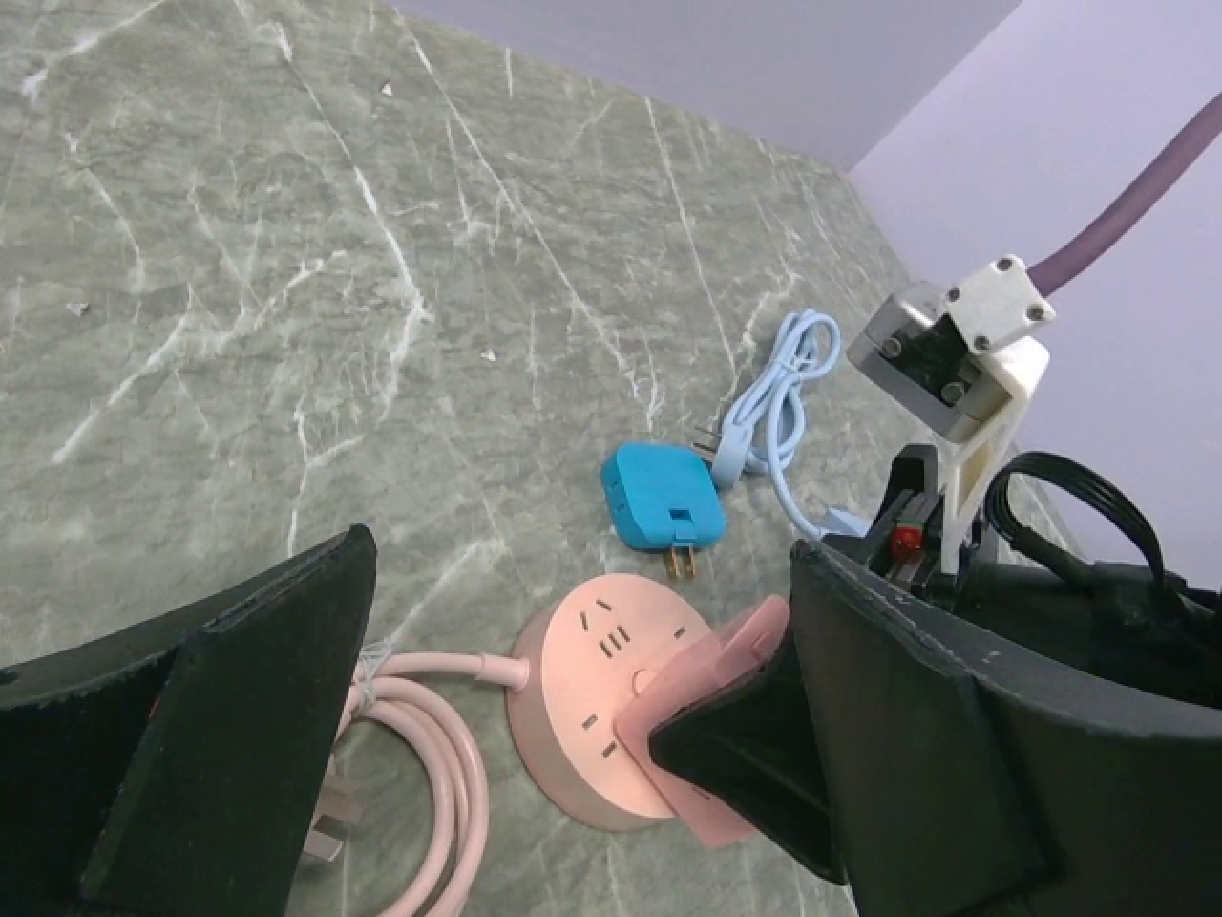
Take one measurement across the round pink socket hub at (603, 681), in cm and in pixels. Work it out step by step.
Real span ≈ 9.9 cm
Opposite edges: (576, 819), (624, 575)
Span in pixels = √((624 − 576)² + (819 − 575)²) = 249 px
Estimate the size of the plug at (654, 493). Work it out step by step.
Real span ≈ 7.1 cm
Opposite edges: (610, 460), (715, 539)
Span in pixels = √((715 − 610)² + (539 − 460)²) = 131 px
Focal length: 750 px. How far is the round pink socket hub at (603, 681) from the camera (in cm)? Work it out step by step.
Distance = focal length × real span ÷ span in pixels = 750 × 9.9 ÷ 249 = 29.8 cm
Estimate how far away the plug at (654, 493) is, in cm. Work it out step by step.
Distance = focal length × real span ÷ span in pixels = 750 × 7.1 ÷ 131 = 40.6 cm
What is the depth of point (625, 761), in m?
0.283
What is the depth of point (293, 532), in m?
0.285
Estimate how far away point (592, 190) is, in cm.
53.3
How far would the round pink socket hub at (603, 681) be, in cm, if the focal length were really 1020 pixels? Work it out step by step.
Distance = focal length × real span ÷ span in pixels = 1020 × 9.9 ÷ 249 = 40.6 cm
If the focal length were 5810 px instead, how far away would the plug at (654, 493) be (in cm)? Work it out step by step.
Distance = focal length × real span ÷ span in pixels = 5810 × 7.1 ÷ 131 = 314.9 cm
